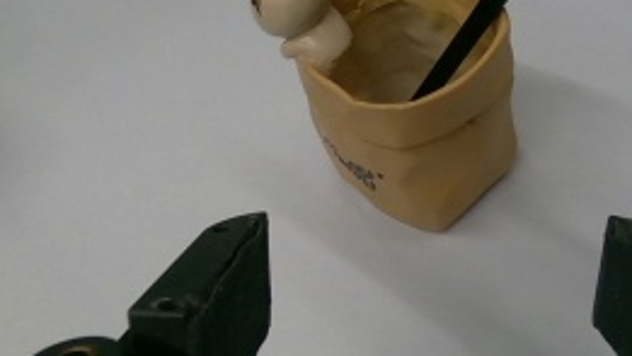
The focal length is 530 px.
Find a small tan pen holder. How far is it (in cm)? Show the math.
Pixel: (422, 153)
Opposite edges: (309, 98), (510, 92)
Span in the image = sqrt((510 - 309)^2 + (98 - 92)^2) = 201 px
Physical span ≈ 6.9 cm
Distance = focal length * physical span / span in the image = 530 * 6.9 / 201 = 18.2 cm
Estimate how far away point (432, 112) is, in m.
0.160
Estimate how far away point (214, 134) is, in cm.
28.2
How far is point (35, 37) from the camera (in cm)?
39.0
